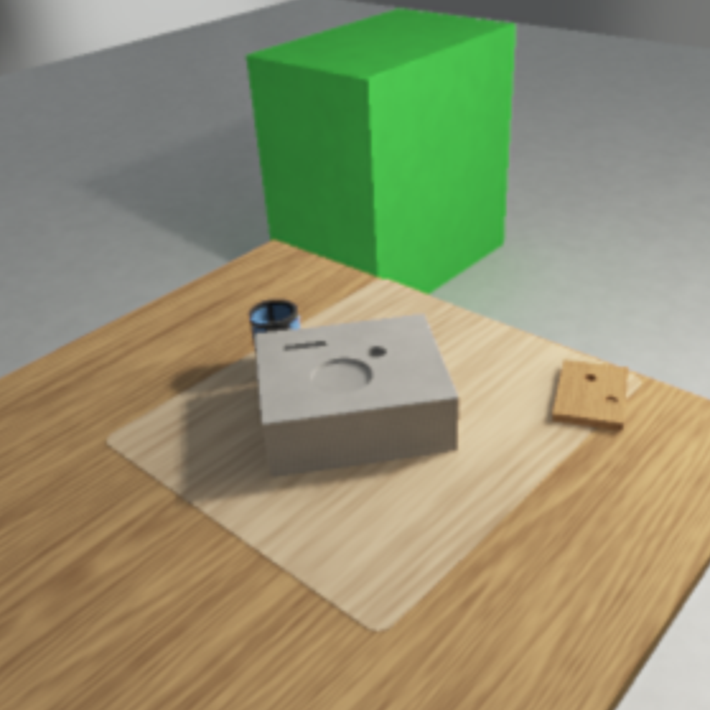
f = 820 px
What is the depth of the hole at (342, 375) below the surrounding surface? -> 0.5 cm
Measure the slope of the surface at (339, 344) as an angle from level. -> 1°
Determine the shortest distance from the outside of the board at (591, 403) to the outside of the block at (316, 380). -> 9.2 cm
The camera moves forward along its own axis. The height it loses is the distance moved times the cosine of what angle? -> 57°
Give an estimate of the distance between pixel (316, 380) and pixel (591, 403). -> 25.0 cm
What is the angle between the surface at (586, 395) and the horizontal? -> 1°
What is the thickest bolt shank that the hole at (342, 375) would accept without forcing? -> 5.4 cm
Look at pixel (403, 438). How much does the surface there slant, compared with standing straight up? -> 0°
